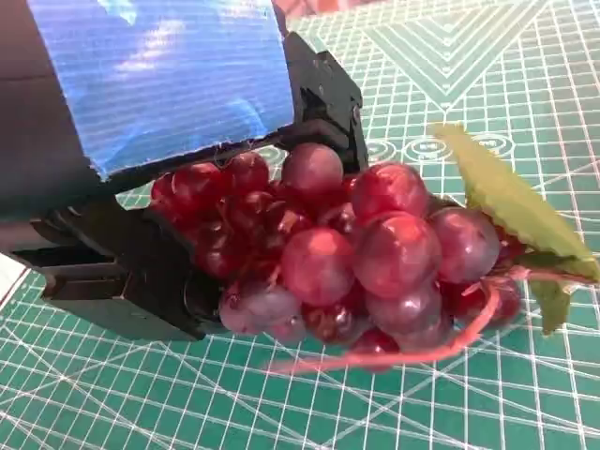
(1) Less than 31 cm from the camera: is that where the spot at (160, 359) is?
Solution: Yes.
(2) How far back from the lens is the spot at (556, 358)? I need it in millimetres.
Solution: Approximately 107 mm.
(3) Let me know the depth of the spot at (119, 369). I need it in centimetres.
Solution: Approximately 14.8 cm.
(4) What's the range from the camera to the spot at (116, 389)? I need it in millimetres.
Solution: Approximately 143 mm.
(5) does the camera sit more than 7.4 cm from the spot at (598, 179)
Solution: Yes.
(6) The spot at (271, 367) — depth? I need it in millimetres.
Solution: Approximately 131 mm.
